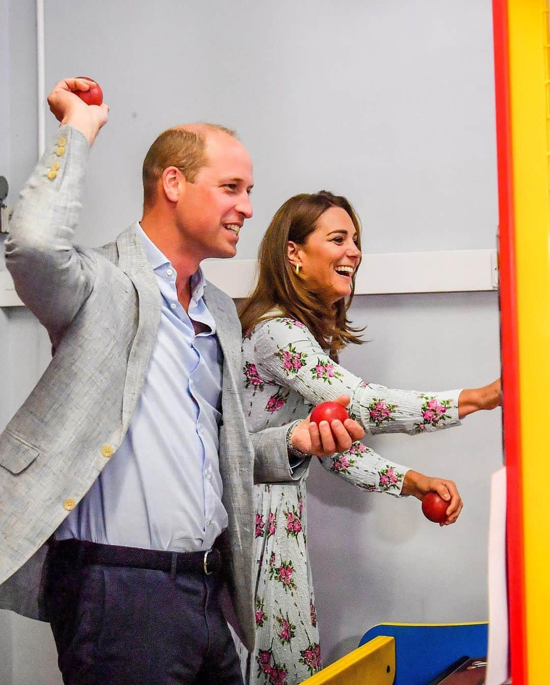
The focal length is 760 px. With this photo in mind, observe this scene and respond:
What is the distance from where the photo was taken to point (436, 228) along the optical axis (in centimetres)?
231

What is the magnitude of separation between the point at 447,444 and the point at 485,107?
3.35 feet

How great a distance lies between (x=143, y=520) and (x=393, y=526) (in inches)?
45.7

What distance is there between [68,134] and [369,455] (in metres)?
1.16

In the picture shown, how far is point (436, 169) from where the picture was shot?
232cm

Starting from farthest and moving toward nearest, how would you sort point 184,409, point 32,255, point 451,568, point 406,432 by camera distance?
point 451,568
point 406,432
point 184,409
point 32,255

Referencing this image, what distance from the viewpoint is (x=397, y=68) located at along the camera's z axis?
7.70ft

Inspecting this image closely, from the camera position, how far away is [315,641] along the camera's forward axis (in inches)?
73.7

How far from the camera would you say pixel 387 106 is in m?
2.36

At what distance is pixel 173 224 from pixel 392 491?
2.89 feet

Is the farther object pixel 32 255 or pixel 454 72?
pixel 454 72

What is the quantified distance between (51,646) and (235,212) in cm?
170

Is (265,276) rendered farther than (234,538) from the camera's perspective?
Yes

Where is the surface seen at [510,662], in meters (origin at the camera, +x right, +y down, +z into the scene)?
(0.24, 0.32, 0.77)

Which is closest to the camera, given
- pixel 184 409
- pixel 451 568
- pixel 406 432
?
pixel 184 409

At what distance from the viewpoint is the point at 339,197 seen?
2189 millimetres

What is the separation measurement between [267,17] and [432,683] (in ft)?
6.56

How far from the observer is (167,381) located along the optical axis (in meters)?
1.45

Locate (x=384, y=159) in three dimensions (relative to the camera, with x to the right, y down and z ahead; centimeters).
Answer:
(34, -57, 236)

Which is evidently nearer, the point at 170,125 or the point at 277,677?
the point at 277,677

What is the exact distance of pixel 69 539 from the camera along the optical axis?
4.53 feet

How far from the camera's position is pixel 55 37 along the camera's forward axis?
8.66ft

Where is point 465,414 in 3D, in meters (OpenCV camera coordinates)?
(0.44, 0.17, 1.77)
